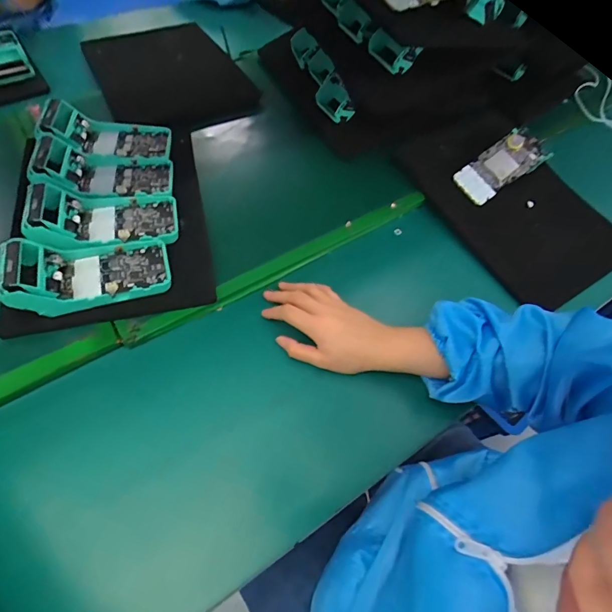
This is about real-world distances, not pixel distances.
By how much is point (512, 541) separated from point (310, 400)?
0.308m

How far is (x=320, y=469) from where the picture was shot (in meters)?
0.539

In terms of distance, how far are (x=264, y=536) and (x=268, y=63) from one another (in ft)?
2.707

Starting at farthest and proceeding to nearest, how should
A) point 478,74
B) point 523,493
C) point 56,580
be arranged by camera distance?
point 478,74
point 56,580
point 523,493

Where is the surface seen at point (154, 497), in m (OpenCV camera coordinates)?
(-0.203, 0.256, 0.501)

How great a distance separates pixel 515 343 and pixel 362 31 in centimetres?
50.7

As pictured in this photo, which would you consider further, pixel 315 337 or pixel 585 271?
pixel 585 271

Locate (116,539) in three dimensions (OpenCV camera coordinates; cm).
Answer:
(-23.9, 29.3, 47.1)

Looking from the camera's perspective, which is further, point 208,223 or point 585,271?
point 208,223

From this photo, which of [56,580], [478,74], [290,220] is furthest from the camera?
[290,220]

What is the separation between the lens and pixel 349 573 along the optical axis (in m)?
0.403

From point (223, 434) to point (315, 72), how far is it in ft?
2.112

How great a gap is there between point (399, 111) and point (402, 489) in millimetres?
609

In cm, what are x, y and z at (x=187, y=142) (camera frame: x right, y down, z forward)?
(-19.5, -26.8, 61.5)

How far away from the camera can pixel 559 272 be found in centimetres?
67.4

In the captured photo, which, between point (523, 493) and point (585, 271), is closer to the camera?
point (523, 493)

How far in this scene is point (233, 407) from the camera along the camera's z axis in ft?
1.762

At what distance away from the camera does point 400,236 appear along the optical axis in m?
0.589

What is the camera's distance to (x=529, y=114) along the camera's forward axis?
0.817 m

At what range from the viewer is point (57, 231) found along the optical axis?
450 mm

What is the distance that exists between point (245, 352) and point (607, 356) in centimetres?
39.8

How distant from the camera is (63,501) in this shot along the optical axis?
0.459 m

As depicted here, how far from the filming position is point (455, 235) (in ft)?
2.025
